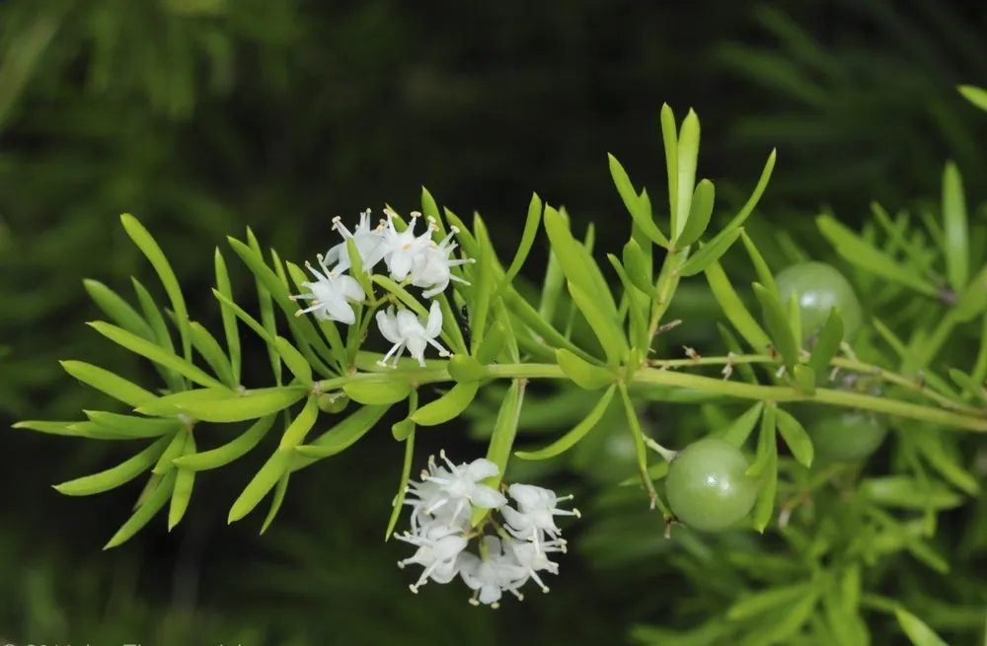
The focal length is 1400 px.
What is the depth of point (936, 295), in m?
0.131
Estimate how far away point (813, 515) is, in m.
0.140
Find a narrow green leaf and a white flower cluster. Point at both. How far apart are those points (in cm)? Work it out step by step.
Narrow green leaf: at (265, 308), depth ≈ 10.7 cm
White flower cluster: at (400, 268), depth ≈ 9.6 cm
Gap across the image ≈ 1.1 cm
Depth gap = 10.7 − 9.6 = 1.1 cm
Total distance = √(gap across the image² + depth gap²) = √(1.1² + 1.1²) = 1.6 cm
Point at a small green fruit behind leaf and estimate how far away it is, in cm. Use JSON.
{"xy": [710, 485], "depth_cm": 10.4}
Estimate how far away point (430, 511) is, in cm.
10.1
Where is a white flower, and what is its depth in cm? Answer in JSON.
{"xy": [452, 493], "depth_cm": 9.9}
